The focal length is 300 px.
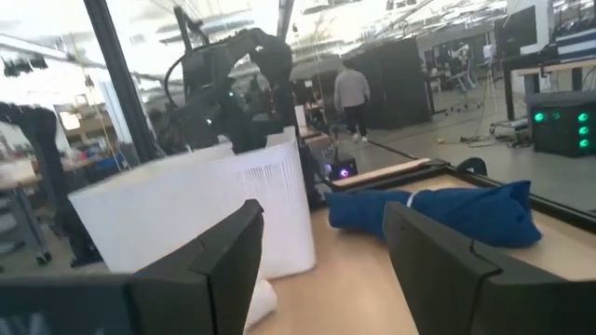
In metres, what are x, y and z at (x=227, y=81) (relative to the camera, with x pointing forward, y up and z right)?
(0.540, 0.151, -0.124)

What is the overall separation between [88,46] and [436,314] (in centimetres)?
491.8

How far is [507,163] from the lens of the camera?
9.949ft

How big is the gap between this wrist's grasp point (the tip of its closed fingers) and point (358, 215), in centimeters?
47.3

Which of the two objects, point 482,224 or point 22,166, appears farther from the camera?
point 22,166

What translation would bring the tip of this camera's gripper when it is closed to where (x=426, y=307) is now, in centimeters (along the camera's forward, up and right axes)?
(-2.9, -2.0, 2.4)

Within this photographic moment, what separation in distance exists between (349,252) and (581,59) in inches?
140.19

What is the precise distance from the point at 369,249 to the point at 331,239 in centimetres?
9.2

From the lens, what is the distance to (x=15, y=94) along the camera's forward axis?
391.8 centimetres

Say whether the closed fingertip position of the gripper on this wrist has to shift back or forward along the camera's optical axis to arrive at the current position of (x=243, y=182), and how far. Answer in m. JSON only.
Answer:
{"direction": "forward", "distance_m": 0.335}

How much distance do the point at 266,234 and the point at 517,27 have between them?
14.892 ft

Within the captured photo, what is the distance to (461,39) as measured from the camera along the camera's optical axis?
4911 mm

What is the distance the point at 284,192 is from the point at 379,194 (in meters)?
0.198

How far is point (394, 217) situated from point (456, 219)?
416 millimetres

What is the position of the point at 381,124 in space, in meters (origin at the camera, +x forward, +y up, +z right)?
(5.598, 0.767, 1.572)

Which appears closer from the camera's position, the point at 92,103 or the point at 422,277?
the point at 422,277

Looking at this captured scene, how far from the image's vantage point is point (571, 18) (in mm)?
3065

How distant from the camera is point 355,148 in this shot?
5148 mm

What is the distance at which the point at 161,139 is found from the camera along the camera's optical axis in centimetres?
75.2

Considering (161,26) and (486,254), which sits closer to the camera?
(486,254)

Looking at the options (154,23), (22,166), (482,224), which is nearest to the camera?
(482,224)

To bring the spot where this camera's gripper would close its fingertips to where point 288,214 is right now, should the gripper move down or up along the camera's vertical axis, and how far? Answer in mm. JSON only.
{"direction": "down", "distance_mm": 57}

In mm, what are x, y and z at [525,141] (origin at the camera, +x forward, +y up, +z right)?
(3453, 272, 2654)

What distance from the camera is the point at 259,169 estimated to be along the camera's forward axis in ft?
1.445

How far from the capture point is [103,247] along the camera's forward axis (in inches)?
18.63

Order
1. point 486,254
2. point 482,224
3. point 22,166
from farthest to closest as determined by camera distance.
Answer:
point 22,166, point 482,224, point 486,254

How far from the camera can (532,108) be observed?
3.146 metres
